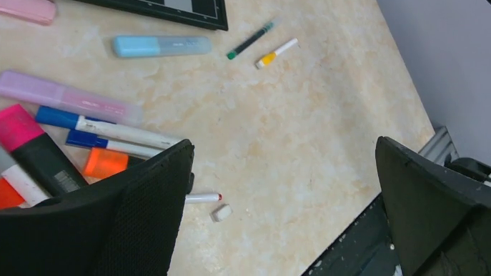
Question: Compute the distance between the fingertips and the white pen at (52, 116). Reply in plain English.
Answer: The fingertips are 24.0cm from the white pen at (52, 116).

Question: Find the left/right offset of the light-blue pen at (132, 46) relative to the tips of the gripper. Reply in plain English.
Answer: Probably 16.7cm left.

Question: Forward gap along the tool axis between gripper tips and the light-blue pen at (132, 46)? Reply in plain English.
Answer: I'd say 18.1cm.

